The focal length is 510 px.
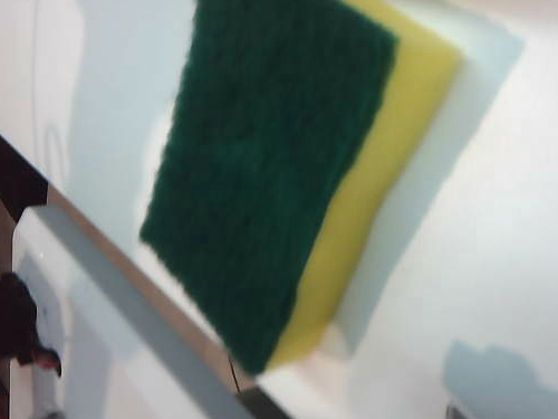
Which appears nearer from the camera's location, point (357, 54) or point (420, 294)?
point (357, 54)

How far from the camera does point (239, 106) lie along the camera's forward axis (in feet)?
0.458

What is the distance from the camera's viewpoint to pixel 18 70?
1.171ft

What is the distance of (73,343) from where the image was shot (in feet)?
1.133

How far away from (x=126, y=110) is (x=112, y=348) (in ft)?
0.468

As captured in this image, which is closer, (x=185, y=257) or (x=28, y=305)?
(x=185, y=257)

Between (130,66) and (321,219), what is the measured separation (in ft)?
0.509

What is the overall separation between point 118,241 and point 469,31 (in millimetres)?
211

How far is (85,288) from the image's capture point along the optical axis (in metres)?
0.331

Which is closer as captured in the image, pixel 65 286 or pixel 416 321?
pixel 416 321

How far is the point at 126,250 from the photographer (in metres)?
0.268

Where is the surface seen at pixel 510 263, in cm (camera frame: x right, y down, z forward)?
(5.3, 1.2, 11.4)

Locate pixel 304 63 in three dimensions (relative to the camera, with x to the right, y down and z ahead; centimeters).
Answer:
(0.6, -3.4, 12.0)

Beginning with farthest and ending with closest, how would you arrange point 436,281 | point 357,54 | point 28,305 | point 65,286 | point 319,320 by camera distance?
point 28,305 → point 65,286 → point 319,320 → point 436,281 → point 357,54

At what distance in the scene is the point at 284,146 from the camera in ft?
0.422

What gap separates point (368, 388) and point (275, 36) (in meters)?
0.103

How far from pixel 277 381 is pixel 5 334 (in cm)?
27.3

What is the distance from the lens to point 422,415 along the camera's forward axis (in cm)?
13.7

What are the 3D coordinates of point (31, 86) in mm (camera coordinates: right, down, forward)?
(-160, -79, 340)

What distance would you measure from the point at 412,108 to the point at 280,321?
6.6cm

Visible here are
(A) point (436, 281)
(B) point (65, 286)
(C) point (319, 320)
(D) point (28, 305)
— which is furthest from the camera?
(D) point (28, 305)

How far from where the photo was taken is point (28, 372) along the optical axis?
1.398 ft

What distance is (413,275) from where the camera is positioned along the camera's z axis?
134 mm
